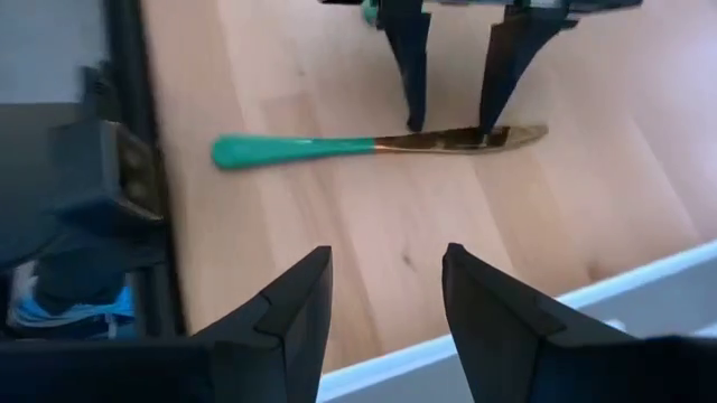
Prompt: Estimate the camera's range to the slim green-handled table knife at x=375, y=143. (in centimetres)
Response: 23.4 centimeters

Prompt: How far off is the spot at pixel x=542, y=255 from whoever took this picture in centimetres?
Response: 22.7 centimeters

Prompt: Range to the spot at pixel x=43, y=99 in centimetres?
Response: 22.0 centimeters

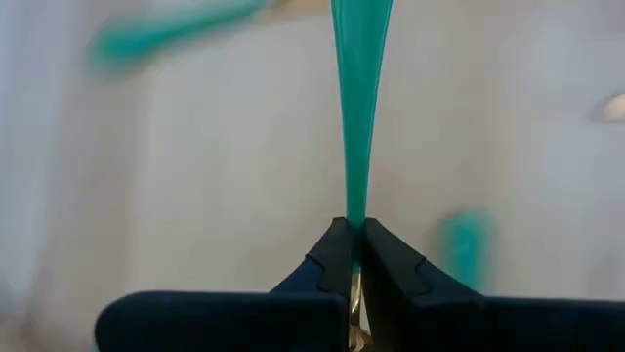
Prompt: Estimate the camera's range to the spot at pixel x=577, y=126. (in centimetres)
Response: 16.3 centimeters

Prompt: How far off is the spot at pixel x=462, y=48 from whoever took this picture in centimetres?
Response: 16.9 centimeters

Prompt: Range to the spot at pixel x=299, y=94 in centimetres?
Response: 17.0 centimeters

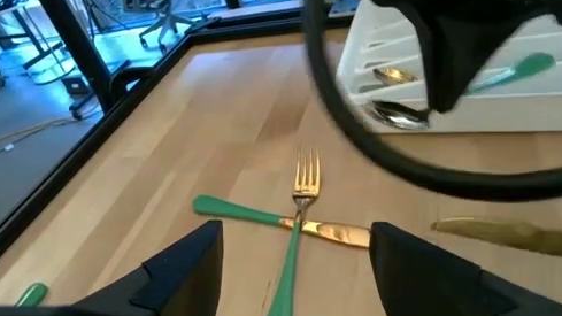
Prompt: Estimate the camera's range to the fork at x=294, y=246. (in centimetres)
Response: 32.1 centimeters

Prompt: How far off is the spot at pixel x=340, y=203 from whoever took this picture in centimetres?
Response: 35.4 centimeters

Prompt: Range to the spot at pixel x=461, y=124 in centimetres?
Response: 38.3 centimeters

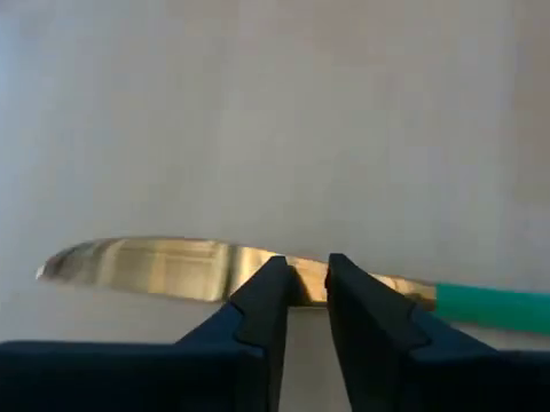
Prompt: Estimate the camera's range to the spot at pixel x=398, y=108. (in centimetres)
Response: 10.9 centimeters

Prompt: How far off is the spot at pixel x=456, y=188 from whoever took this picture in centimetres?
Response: 10.1 centimeters

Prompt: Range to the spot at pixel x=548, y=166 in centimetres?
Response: 9.8 centimeters

